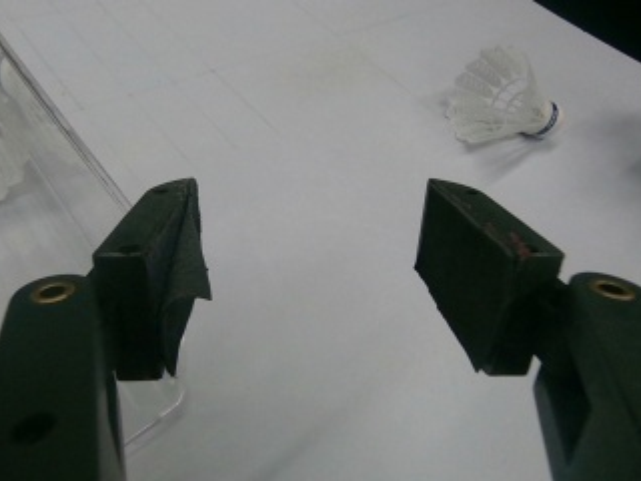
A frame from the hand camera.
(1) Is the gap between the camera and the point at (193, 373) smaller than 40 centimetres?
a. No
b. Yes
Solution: b
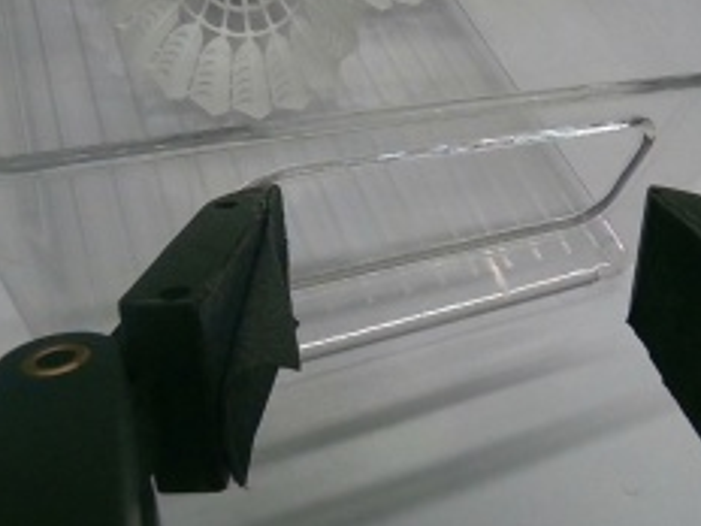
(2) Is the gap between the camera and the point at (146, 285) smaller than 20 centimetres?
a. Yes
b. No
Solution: a
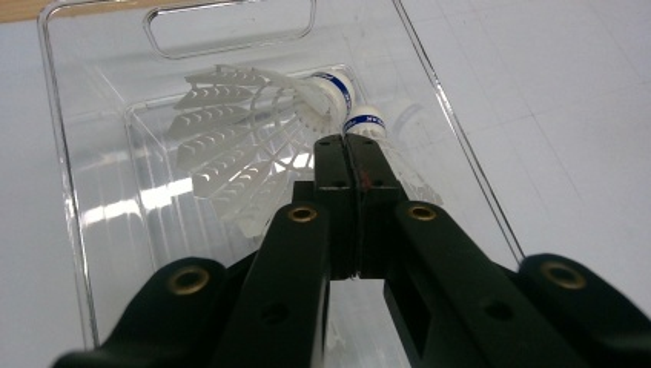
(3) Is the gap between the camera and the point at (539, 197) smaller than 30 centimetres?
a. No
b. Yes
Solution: b
